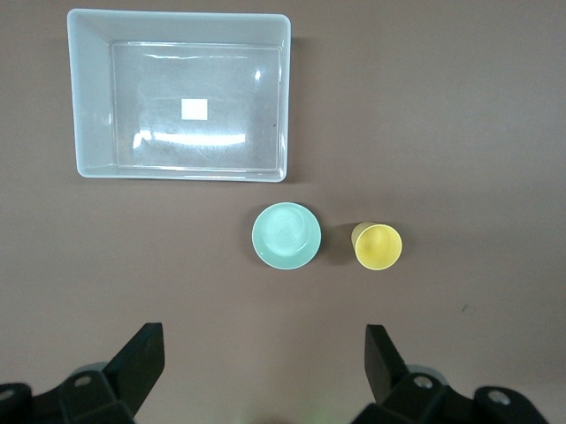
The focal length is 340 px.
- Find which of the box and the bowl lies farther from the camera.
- the bowl
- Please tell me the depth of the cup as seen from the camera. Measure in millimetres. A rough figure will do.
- 616 millimeters
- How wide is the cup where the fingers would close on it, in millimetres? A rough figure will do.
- 83 millimeters
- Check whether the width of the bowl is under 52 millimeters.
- nope
